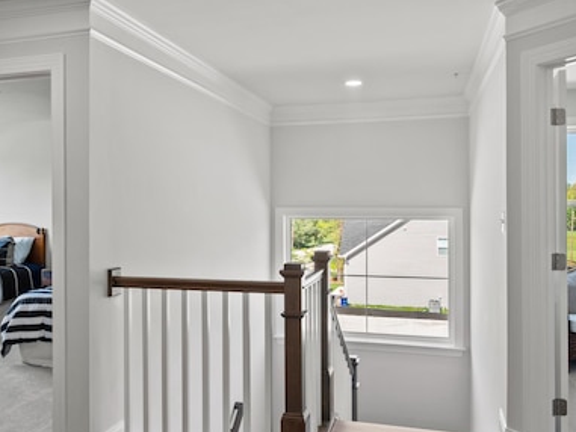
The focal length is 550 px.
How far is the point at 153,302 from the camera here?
11.0 feet

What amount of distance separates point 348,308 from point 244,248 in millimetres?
1442

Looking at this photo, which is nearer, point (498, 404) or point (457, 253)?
point (498, 404)

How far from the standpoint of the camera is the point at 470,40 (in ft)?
11.6

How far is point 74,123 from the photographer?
2.76 m

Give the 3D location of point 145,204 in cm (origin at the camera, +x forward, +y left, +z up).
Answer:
(325, 83, 6)

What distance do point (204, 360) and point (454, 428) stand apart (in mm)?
3248

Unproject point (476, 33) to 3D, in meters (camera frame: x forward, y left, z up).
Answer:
(3.41, -1.12, 1.08)

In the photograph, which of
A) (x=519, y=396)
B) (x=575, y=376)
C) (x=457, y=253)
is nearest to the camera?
(x=519, y=396)

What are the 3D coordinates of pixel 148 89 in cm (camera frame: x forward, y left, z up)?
(333, 83, 74)

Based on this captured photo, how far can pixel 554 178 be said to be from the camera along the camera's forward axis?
9.10ft

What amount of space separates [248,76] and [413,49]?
129 centimetres

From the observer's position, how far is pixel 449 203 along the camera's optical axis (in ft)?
17.2

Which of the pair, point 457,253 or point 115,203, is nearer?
point 115,203

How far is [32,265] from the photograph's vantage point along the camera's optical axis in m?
7.10

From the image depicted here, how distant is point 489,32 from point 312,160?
249cm

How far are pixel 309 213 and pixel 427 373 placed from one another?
192cm

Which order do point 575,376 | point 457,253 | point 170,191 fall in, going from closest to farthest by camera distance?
1. point 170,191
2. point 575,376
3. point 457,253

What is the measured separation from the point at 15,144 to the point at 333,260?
4717mm

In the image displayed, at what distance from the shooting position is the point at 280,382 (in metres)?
5.40

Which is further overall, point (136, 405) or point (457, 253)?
point (457, 253)

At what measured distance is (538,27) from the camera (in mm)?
2792

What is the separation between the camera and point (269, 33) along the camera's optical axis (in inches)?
132
